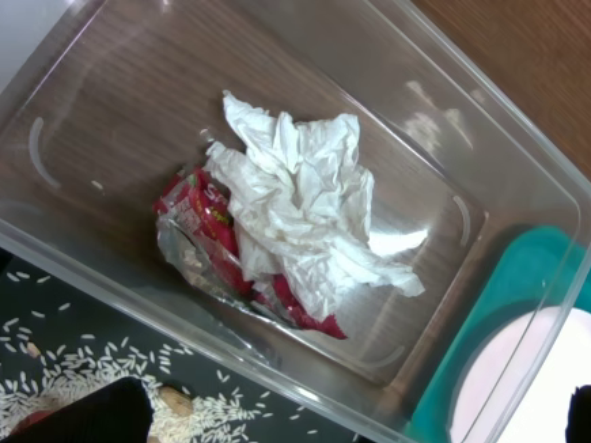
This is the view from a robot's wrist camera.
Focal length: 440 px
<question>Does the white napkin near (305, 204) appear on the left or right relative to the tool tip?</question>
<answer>left</answer>
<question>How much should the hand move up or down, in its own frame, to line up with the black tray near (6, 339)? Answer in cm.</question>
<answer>8.0 centimetres down</answer>
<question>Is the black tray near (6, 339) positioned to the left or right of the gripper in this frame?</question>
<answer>left</answer>
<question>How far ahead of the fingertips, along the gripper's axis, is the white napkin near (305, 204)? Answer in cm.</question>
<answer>roughly 17.8 centimetres</answer>
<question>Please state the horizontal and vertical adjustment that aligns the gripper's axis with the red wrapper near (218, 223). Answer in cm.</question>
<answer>8.1 centimetres to the left; 2.7 centimetres down</answer>
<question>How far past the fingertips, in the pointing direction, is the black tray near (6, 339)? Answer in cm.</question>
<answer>roughly 12.3 centimetres</answer>
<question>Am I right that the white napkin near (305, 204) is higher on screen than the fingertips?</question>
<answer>yes</answer>
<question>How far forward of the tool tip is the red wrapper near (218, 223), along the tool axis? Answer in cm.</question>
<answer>roughly 16.3 centimetres</answer>
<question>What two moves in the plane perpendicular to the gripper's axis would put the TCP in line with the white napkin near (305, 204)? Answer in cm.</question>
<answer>3.2 centimetres to the left; 2.1 centimetres down</answer>
